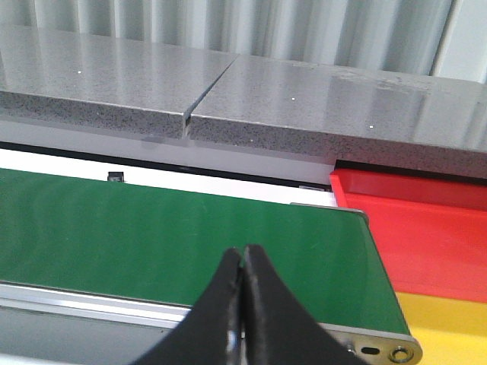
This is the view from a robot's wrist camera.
Query: How big is the gap between the gripper tips and the yellow tray at [449, 327]?
Result: 30.3 cm
